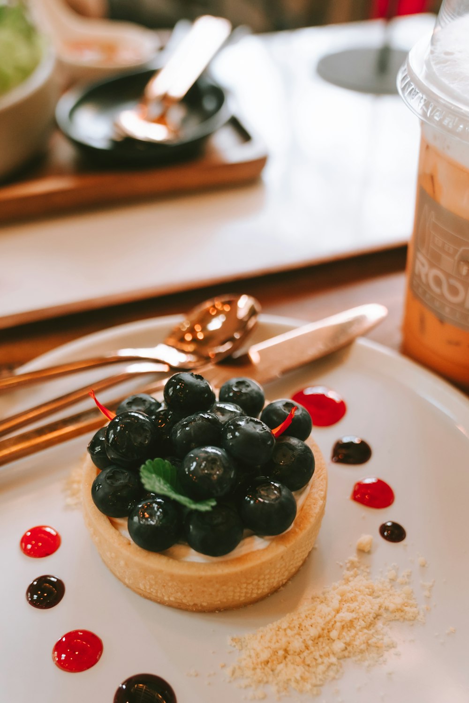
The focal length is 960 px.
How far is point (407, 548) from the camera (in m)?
0.38
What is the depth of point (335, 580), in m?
0.37
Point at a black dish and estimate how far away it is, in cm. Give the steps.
Location: (126, 93)
Edge pixels: (57, 122), (229, 119)
Size in the image = √((229 − 57)² + (122 − 119)²) = 172 px
Real size ≈ 10.2 cm
Distance from the camera = focal length × real size / size in the image = 960 × 10.2 / 172 = 56.9 cm
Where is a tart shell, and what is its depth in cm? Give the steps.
Location: (209, 575)
Edge pixels: (105, 562), (312, 545)
Size in the image = √((312 − 105)² + (562 − 545)²) = 208 px
Real size ≈ 7.8 cm
Distance from the camera = focal length × real size / size in the image = 960 × 7.8 / 208 = 36.0 cm
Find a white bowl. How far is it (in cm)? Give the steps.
Location: (101, 43)
Edge pixels: (57, 60), (159, 39)
Size in the image = √((159 − 57)² + (60 − 39)²) = 104 px
Real size ≈ 7.6 cm
Distance from the camera = focal length × real size / size in the image = 960 × 7.6 / 104 = 70.2 cm
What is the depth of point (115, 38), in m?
0.72
